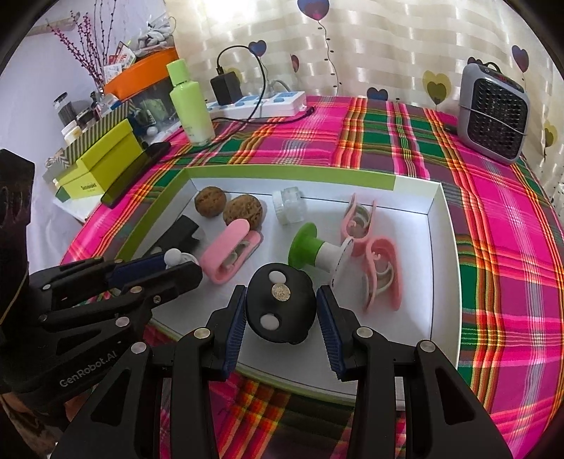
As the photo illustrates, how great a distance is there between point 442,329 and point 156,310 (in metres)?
0.199

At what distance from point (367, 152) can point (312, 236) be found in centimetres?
15.2

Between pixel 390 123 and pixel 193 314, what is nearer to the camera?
pixel 193 314

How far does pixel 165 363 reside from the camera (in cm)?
6.1

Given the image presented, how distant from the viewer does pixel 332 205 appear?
17.5 centimetres

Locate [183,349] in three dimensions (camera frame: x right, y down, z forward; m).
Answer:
(-0.035, 0.041, 0.065)

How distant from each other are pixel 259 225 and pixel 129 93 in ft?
1.761

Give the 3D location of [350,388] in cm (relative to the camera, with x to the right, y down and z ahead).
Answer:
(3.9, 8.4, 9.4)

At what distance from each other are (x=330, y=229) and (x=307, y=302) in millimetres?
69

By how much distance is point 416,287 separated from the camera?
119mm

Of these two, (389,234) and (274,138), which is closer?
(389,234)

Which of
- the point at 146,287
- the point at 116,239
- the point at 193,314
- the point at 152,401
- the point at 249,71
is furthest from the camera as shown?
the point at 249,71

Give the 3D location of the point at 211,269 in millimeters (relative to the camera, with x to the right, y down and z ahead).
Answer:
(-46, 22, 138)

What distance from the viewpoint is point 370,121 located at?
26.9 centimetres

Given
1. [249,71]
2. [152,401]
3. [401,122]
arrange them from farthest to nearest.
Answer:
[249,71] → [401,122] → [152,401]

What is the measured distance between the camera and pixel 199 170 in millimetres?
199

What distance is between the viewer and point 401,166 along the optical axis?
0.626ft

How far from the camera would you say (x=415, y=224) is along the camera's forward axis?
147 mm

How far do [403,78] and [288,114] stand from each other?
0.262 metres

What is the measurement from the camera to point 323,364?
4.20 inches

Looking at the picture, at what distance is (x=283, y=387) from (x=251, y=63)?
0.581 meters

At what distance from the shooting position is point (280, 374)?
10.8cm

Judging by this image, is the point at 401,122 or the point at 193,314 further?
the point at 401,122
